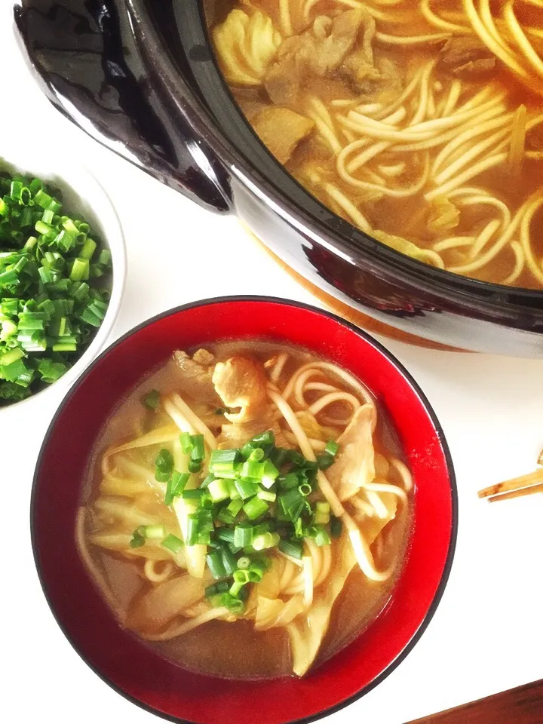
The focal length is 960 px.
<question>How wide do my fingers need to spread to hold the scallion pile @ (245, 510)?
A. 0.05 meters B. 0.03 meters</question>
<answer>A. 0.05 meters</answer>
<question>How long is it, the cabbage piece @ (330, 591)?
A. 0.09 meters B. 0.04 meters C. 0.03 meters D. 0.06 meters</question>
<answer>D. 0.06 meters</answer>
<question>The scallion pile @ (245, 510) — depth?
A. 2.28 meters B. 0.56 meters C. 1.13 meters D. 0.28 meters</question>
<answer>D. 0.28 meters</answer>
<question>Find the distance between the cabbage piece @ (330, 591) and the camera.
A. 0.62 meters B. 0.28 meters</question>
<answer>B. 0.28 meters</answer>
